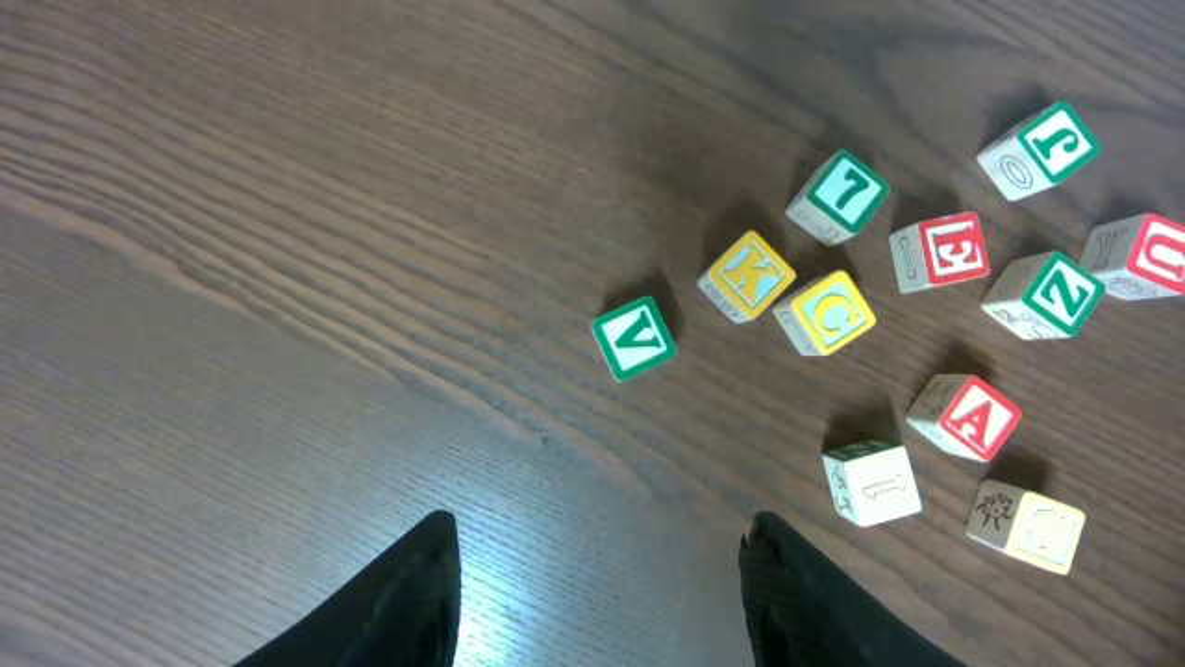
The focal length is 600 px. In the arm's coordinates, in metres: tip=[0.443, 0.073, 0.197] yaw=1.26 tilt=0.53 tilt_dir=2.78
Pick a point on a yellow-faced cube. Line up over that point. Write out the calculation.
Yellow-faced cube: pixel (747, 278)
Spot straight below the gripper: (583, 434)
Error right in the image ≈ 0.072 m
Error up in the image ≈ 0.073 m
Image right, in the arm's axes = (cos(yaw), sin(yaw)) = (cos(1.26), sin(1.26)) = (0.306, 0.952)
Image up, in the arm's axes = (-sin(yaw), cos(yaw)) = (-0.952, 0.306)
Move = error right * image right + error up * image up = 0.072 * (0.306, 0.952) + 0.073 * (-0.952, 0.306) = (-0.047, 0.091) m
Target = tip + move = (0.443, 0.073) + (-0.047, 0.091) = (0.396, 0.164) m
Length of the move = sqrt((-0.047)^2 + 0.091^2) = 0.102 m
Lined up already (within 0.02 m)? 0.102 >= 0.02, so no
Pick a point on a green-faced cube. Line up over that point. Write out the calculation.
Green-faced cube: pixel (1043, 297)
Spot straight below the gripper: (583, 434)
Error right in the image ≈ 0.209 m
Error up in the image ≈ 0.066 m
Image right, in the arm's axes = (cos(yaw), sin(yaw)) = (cos(1.26), sin(1.26)) = (0.306, 0.952)
Image up, in the arm's axes = (-sin(yaw), cos(yaw)) = (-0.952, 0.306)
Move = error right * image right + error up * image up = 0.209 * (0.306, 0.952) + 0.066 * (-0.952, 0.306) = (0.001, 0.219) m
Target = tip + move = (0.443, 0.073) + (0.001, 0.219) = (0.444, 0.292) m
Length of the move = sqrt(0.001^2 + 0.219^2) = 0.219 m
Lined up already (within 0.02 m)? 0.219 >= 0.02, so no
